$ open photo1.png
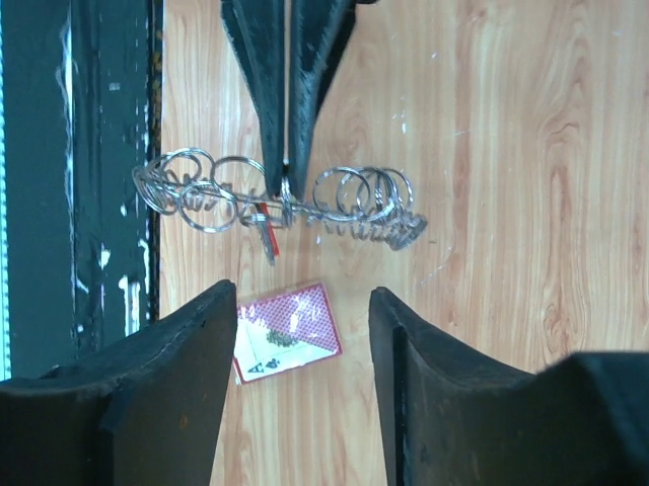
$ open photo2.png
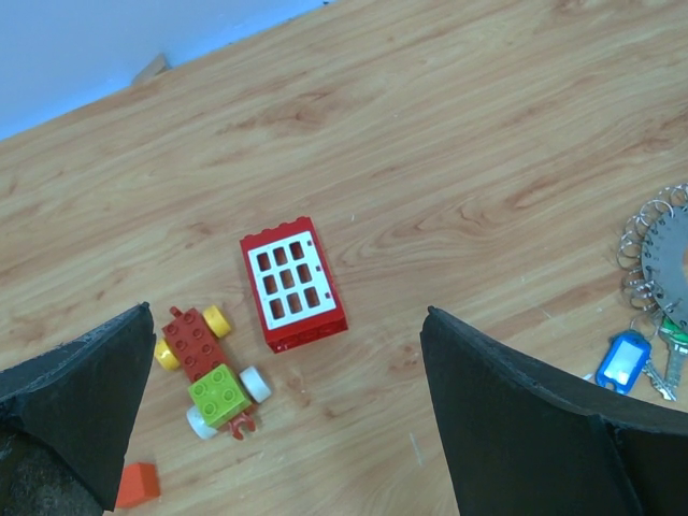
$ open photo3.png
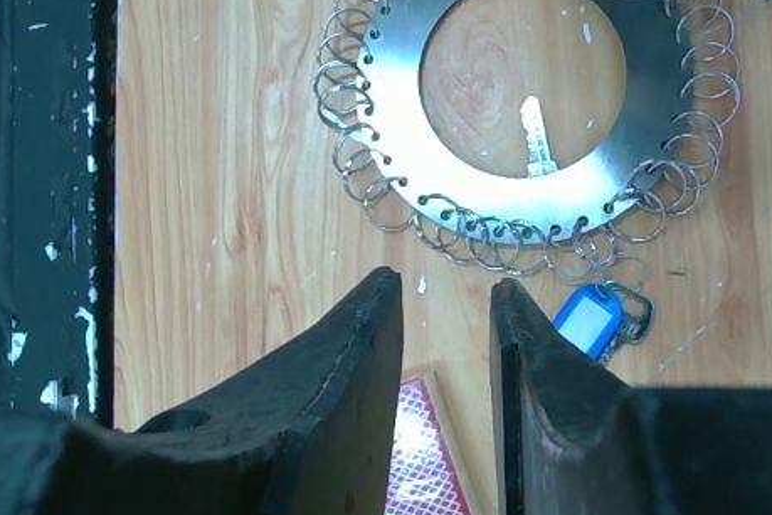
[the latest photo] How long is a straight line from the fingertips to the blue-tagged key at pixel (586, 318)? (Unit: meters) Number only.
0.149
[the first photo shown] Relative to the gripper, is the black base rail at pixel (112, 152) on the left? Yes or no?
Yes
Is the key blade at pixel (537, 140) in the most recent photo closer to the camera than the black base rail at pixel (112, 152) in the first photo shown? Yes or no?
Yes
